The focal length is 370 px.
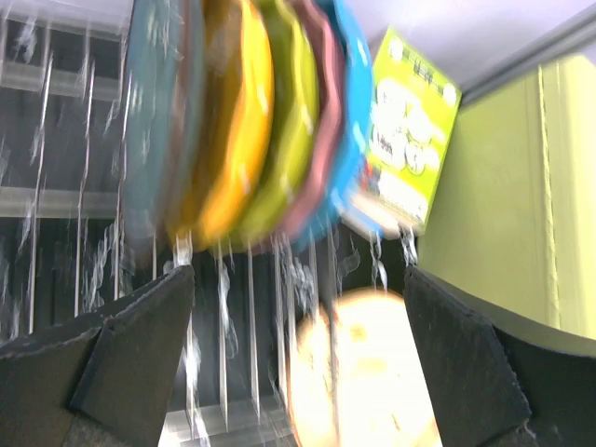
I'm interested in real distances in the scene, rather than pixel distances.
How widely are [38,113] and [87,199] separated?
8.8 cm

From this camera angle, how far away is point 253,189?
0.765ft

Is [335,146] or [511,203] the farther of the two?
[511,203]

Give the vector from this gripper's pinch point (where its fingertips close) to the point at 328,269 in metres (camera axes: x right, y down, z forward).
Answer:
(0.032, 0.029, 0.272)

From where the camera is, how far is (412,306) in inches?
5.47

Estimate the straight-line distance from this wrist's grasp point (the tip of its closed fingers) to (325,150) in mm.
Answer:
103

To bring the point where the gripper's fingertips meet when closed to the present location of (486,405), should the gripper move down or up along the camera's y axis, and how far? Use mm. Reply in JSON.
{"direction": "down", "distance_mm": 22}

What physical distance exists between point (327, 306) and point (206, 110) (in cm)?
27.0

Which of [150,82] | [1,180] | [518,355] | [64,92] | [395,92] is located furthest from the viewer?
[395,92]

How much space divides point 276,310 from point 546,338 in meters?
0.33

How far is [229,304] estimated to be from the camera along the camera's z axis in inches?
14.50

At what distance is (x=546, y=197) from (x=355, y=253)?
202 millimetres

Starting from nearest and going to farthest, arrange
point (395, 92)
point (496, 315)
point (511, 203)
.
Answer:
point (496, 315) → point (511, 203) → point (395, 92)

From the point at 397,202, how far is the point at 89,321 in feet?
1.12

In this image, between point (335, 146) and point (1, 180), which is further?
point (1, 180)

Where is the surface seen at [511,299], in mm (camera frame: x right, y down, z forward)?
(204, 70, 351)

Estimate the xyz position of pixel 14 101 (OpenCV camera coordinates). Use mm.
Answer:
(-253, -111, 318)

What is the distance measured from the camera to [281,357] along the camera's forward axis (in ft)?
1.25

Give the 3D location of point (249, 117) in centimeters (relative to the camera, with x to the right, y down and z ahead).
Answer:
(-3.0, -6.2, 20.5)

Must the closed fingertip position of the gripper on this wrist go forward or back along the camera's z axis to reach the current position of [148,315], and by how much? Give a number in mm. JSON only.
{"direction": "back", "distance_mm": 43}

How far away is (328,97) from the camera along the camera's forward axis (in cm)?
21.8

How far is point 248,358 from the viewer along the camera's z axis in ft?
1.21

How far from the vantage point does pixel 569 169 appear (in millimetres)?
322

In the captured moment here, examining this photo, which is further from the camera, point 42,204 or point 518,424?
point 42,204

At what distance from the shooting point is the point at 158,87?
178 millimetres

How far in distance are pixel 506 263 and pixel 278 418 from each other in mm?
277

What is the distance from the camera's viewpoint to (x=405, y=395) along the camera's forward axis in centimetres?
42.5
